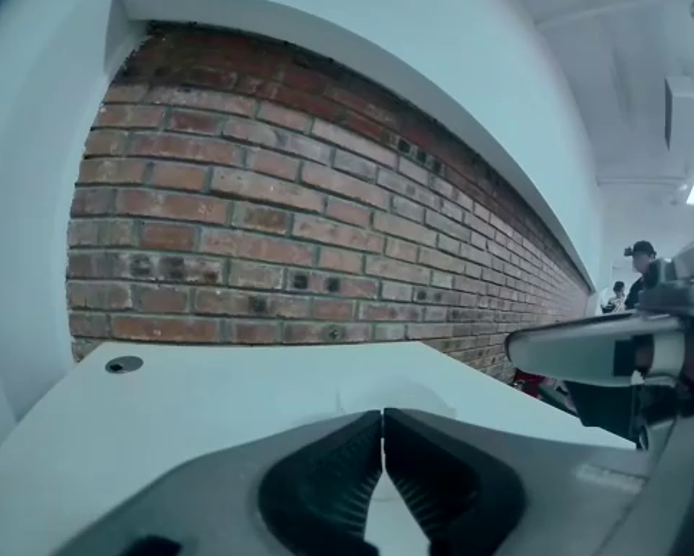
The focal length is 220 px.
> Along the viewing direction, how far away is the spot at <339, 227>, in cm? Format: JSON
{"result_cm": 51.0}
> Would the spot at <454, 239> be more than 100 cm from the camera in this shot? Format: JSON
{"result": false}
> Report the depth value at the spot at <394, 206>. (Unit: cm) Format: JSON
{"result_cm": 57.0}
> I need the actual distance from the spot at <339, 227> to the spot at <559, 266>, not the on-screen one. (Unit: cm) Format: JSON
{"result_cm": 192.4}
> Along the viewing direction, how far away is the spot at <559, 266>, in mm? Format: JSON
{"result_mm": 1314}
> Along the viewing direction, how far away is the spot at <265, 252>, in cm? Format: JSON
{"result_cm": 44.4}
